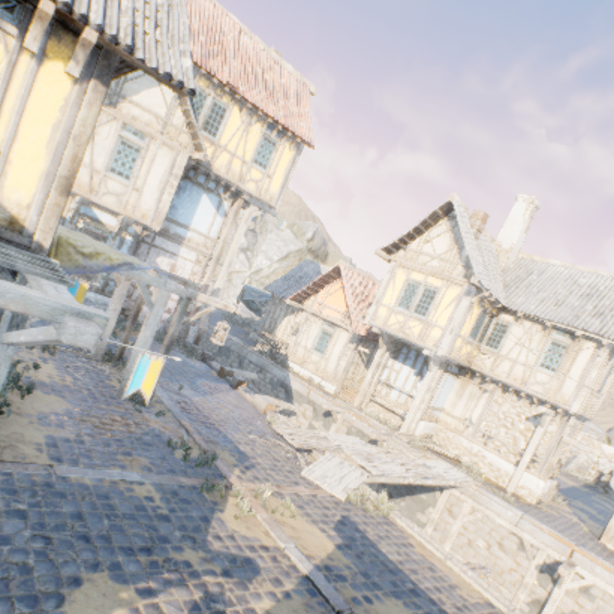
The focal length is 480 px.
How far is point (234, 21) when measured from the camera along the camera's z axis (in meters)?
20.4

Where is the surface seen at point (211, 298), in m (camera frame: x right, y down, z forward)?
(-2.32, -0.15, 11.72)

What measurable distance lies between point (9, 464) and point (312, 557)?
4833 millimetres

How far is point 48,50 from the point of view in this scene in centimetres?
643

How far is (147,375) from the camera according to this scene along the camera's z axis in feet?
15.7

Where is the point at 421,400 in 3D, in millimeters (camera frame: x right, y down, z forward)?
(4945, 4126, 20472)

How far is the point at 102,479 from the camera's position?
7254mm

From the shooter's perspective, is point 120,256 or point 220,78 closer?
point 120,256

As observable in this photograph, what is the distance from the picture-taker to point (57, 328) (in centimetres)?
441

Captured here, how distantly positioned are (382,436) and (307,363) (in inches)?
307

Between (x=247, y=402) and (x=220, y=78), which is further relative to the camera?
(x=220, y=78)

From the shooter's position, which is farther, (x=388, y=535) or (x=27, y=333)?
(x=388, y=535)

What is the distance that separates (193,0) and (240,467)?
17583mm

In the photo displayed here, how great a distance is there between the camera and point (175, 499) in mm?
7595

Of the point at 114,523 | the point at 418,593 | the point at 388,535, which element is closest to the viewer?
the point at 114,523

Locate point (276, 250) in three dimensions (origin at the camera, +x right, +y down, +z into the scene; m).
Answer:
(-3.54, -6.13, 55.58)

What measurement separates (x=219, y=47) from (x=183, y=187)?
5390 mm

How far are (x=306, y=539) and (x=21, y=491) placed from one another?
4566 millimetres

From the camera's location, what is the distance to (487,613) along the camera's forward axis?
818 cm

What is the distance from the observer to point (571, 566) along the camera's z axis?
1385 centimetres

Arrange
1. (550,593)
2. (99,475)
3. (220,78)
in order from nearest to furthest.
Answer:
(99,475) < (550,593) < (220,78)

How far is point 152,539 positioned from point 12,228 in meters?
4.67

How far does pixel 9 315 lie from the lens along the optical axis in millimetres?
6580
